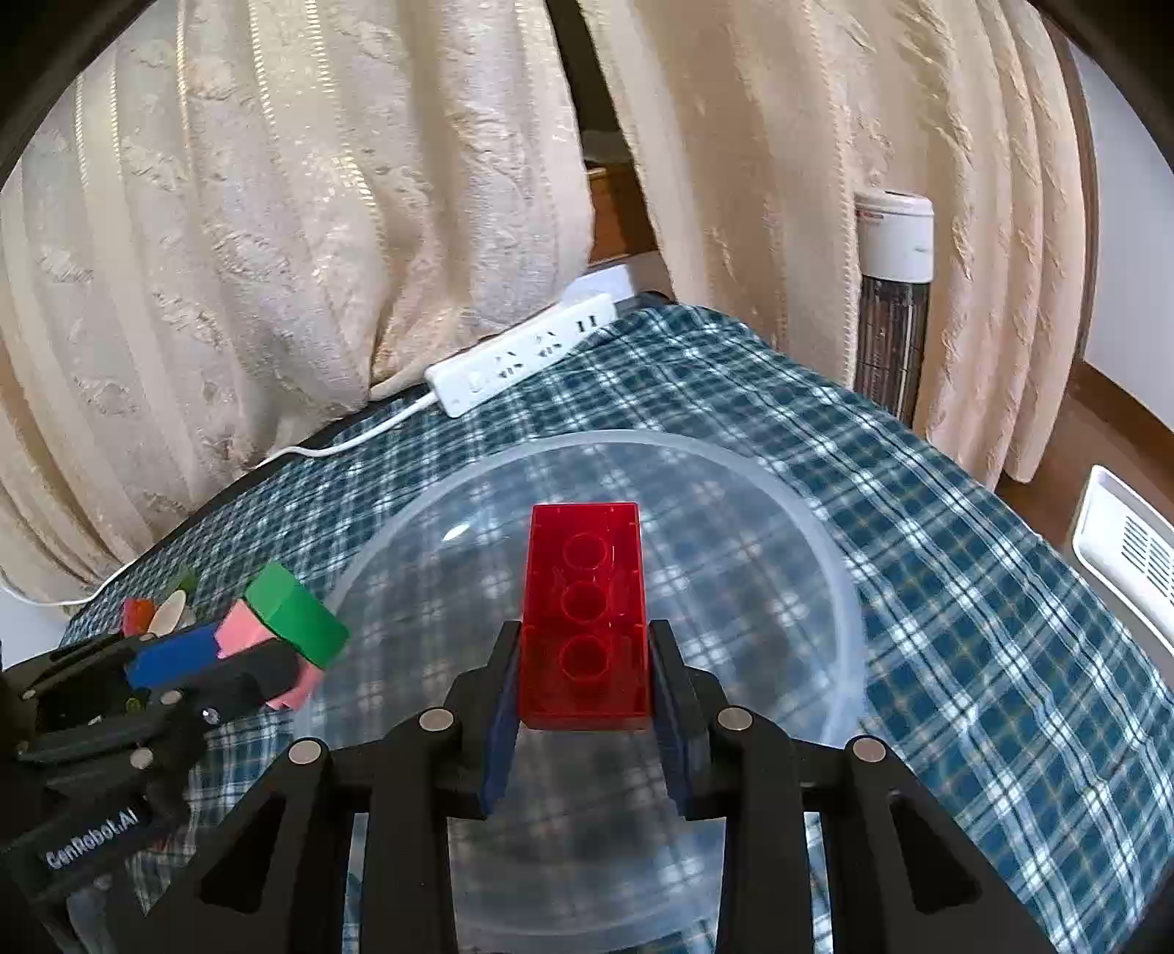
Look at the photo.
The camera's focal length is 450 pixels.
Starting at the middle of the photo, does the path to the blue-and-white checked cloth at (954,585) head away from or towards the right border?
towards
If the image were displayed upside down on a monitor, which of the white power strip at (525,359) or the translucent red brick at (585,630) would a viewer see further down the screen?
the white power strip
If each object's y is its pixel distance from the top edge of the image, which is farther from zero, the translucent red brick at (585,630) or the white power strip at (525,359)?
the translucent red brick
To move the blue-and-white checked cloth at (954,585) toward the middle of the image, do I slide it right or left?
left
